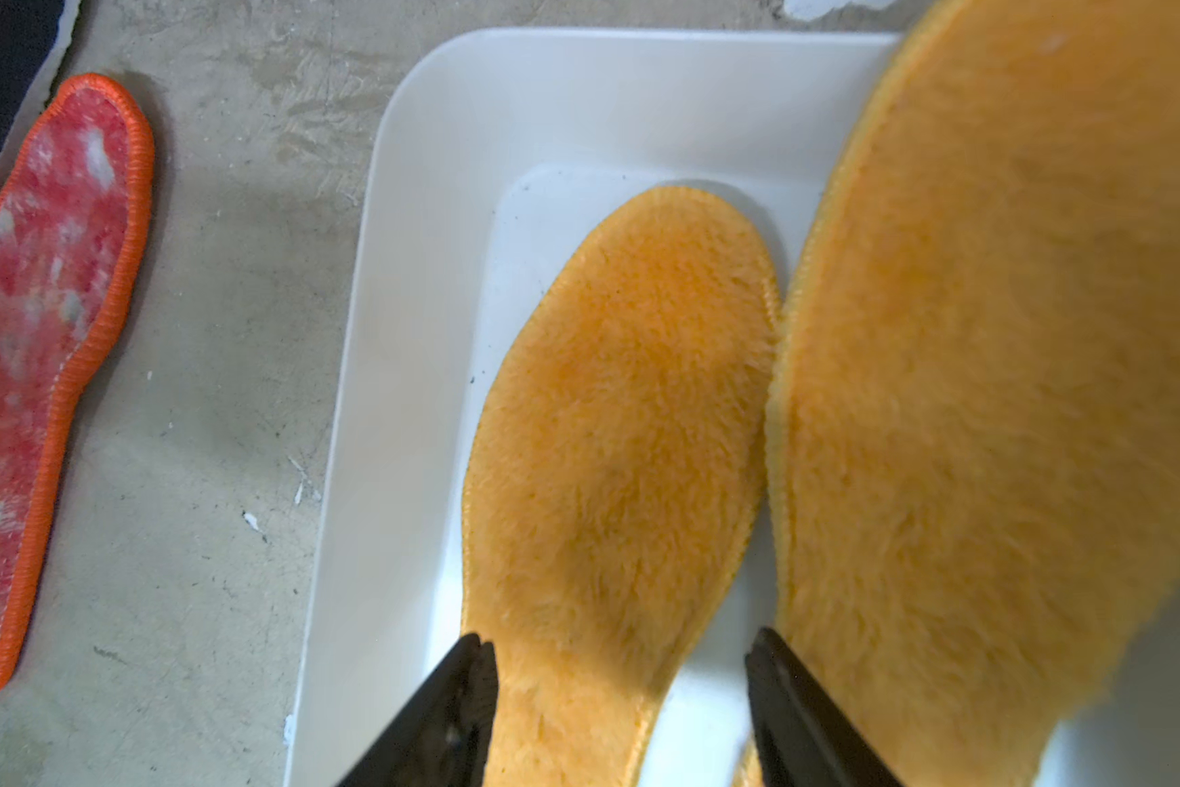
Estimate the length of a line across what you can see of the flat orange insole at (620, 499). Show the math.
Real size ~ 7.8 cm
Opposite edges: (463, 483), (756, 513)
Size in the image = sqrt((756 - 463)**2 + (513 - 483)**2) = 295 px
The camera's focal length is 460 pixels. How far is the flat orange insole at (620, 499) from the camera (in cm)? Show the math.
Distance from the camera = focal length * real size / size in the image = 460 * 7.8 / 295 = 12.2 cm
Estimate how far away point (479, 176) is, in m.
0.127
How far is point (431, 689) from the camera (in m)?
0.077
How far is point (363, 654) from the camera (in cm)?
12.2
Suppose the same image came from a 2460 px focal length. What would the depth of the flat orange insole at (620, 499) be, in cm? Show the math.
Distance from the camera = focal length * real size / size in the image = 2460 * 7.8 / 295 = 65.0 cm
